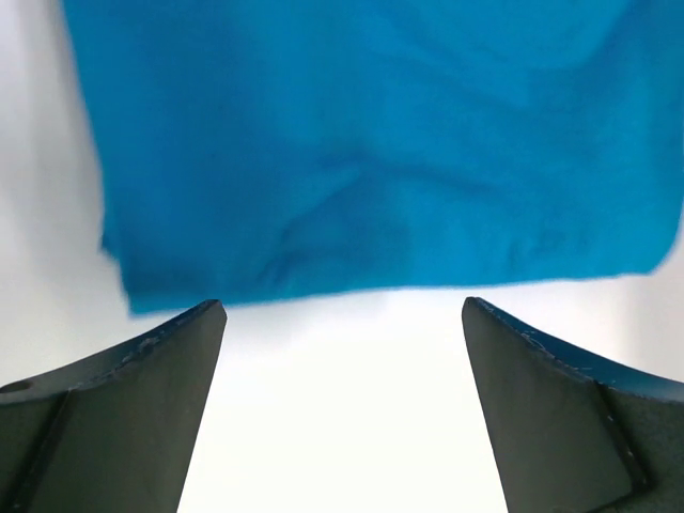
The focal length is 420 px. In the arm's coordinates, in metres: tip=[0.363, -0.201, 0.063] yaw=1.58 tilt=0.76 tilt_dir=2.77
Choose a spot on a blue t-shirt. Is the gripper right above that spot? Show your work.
Blue t-shirt: at (374, 150)
Where the gripper would land: (314, 282)
Offset right in the image ≈ 0.028 m
Offset up in the image ≈ 0.056 m
Image right, in the arm's axes = (cos(yaw), sin(yaw)) = (cos(1.58), sin(1.58)) = (-0.009, 1.000)
Image up, in the arm's axes = (-sin(yaw), cos(yaw)) = (-1.000, -0.009)
Move = offset right × image right + offset up × image up = 0.028 × (-0.009, 1.000) + 0.056 × (-1.000, -0.009) = (-0.056, 0.027) m
Target = tip + move = (0.363, -0.201) + (-0.056, 0.027) = (0.307, -0.174) m
Distance to move = √((-0.056)² + 0.027²) = 0.062 m
Lined up (within 0.02 m)? 0.062 ≥ 0.02, so no
